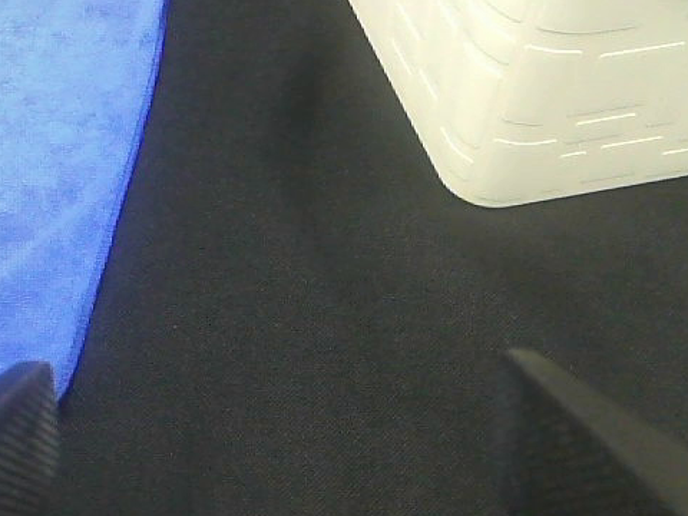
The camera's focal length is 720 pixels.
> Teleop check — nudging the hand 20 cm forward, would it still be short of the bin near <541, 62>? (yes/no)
Yes
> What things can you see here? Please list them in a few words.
Cloth, plastic bin, black fabric surface, gripper fingers
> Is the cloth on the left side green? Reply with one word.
No, blue.
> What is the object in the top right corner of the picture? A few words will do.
A white plastic bin or basket
